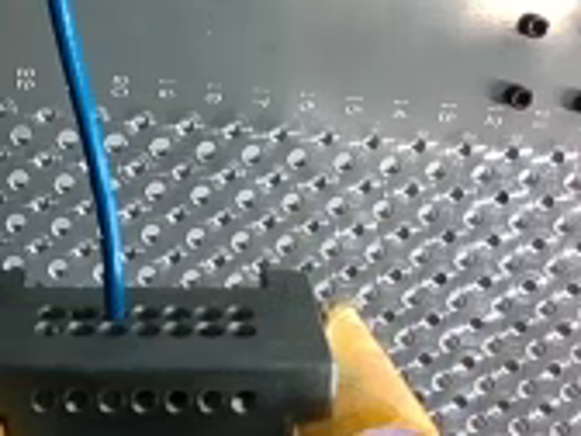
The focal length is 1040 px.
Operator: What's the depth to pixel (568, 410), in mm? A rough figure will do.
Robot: Close to 515 mm.
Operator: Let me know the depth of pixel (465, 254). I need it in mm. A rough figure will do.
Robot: It's roughly 482 mm from the lens.
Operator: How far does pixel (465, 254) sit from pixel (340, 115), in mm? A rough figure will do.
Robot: approx 87 mm
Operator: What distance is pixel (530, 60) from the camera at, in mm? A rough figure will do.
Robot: The depth is 456 mm.
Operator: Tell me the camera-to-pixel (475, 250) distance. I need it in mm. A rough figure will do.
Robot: Somewhere near 481 mm.
